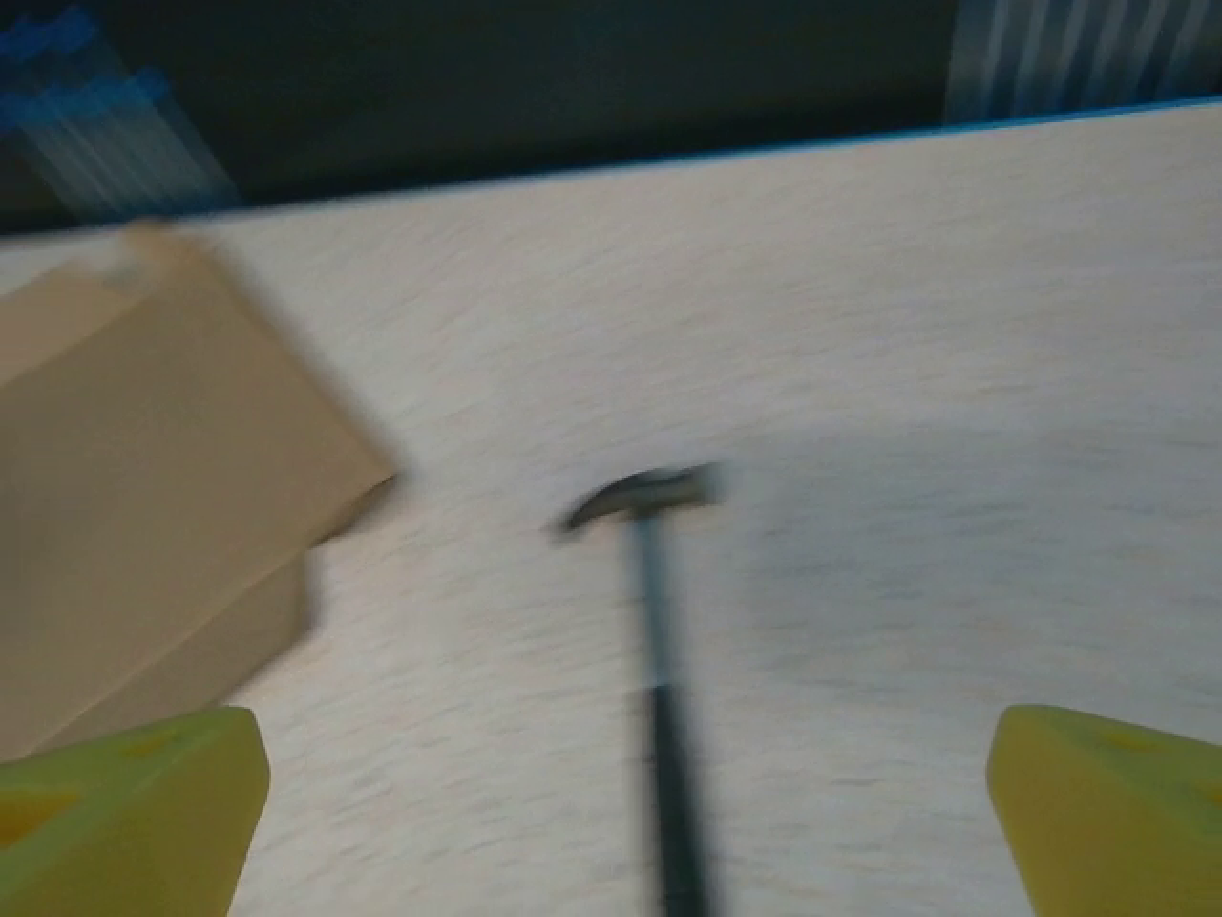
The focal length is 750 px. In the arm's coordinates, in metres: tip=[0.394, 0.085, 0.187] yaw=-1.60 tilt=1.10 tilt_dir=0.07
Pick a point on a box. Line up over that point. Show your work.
Box: at (180, 457)
Spot straight below the gripper: (736, 899)
Offset right in the picture ~ -0.273 m
Offset up in the picture ~ 0.210 m
Picture right, in the arm's axes = (cos(yaw), sin(yaw)) = (cos(-1.60), sin(-1.60)) = (-0.029, -1.000)
Picture up, in the arm's axes = (-sin(yaw), cos(yaw)) = (1.000, -0.029)
Move = offset right * picture right + offset up * picture up = -0.273 * (-0.029, -1.000) + 0.210 * (1.000, -0.029) = (0.218, 0.267) m
New position = tip + move = (0.394, 0.085) + (0.218, 0.267) = (0.612, 0.352) m
Length of the move = sqrt(0.218**2 + 0.267**2) = 0.345 m
Lined up before the move (within 0.02 m)? 0.345 >= 0.02, so no
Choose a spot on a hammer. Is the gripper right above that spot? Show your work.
Hammer: at (642, 495)
Spot straight below the gripper: (736, 899)
Offset right in the picture ~ -0.022 m
Offset up in the picture ~ 0.141 m
Picture right, in the arm's axes = (cos(yaw), sin(yaw)) = (cos(-1.60), sin(-1.60)) = (-0.029, -1.000)
Picture up, in the arm's axes = (-sin(yaw), cos(yaw)) = (1.000, -0.029)
Move = offset right * picture right + offset up * picture up = -0.022 * (-0.029, -1.000) + 0.141 * (1.000, -0.029) = (0.142, 0.018) m
New position = tip + move = (0.394, 0.085) + (0.142, 0.018) = (0.536, 0.103) m
Length of the move = sqrt(0.142**2 + 0.018**2) = 0.143 m
Lined up (within 0.02 m)? 0.143 >= 0.02, so no
